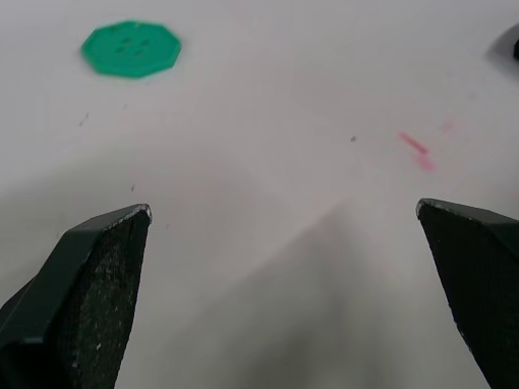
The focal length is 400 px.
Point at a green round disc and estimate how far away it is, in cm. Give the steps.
Position in the image: (130, 48)
Endpoints: (83, 43), (177, 55)
Apparent size = sqrt((177 - 83)^2 + (55 - 43)^2) = 95 px
True size: about 4.7 cm
Depth = focal length * true size / apparent size = 400 * 4.7 / 95 = 19.8 cm
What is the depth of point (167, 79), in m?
0.18
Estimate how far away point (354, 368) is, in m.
0.10
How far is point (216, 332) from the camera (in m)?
0.11
